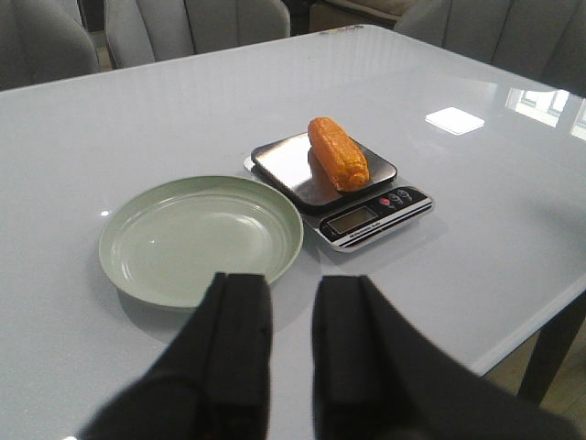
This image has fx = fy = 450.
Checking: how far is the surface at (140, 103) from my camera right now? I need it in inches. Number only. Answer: 29.5
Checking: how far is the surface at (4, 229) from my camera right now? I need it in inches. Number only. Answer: 19.1
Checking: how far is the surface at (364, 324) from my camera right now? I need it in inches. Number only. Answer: 3.6
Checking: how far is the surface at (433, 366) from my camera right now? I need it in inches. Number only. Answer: 2.8
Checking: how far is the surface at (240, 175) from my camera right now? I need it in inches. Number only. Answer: 22.8
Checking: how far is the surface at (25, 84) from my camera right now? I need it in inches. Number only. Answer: 39.3
